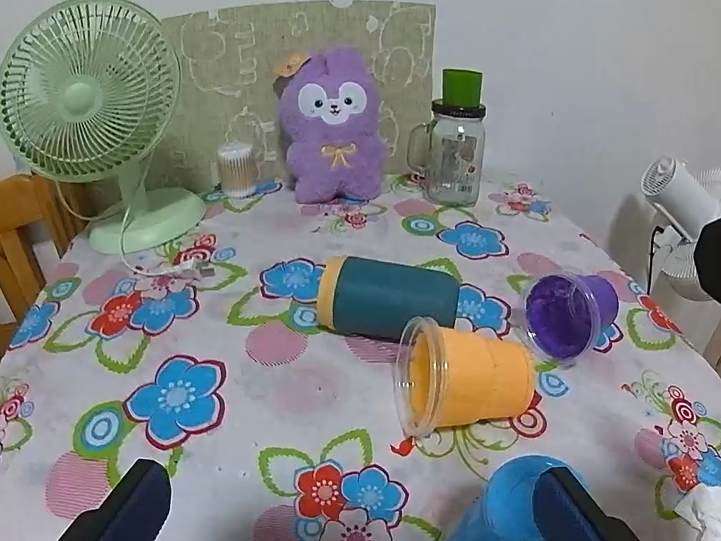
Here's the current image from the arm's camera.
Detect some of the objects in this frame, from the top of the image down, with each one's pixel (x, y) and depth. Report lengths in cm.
- purple plush toy: [329, 109], 52.1 cm
- glass mason jar mug: [446, 152], 52.7 cm
- cotton swab container: [237, 165], 58.7 cm
- teal cylindrical container: [377, 299], 34.0 cm
- purple plastic cup: [567, 314], 36.8 cm
- orange plastic cup: [444, 377], 24.9 cm

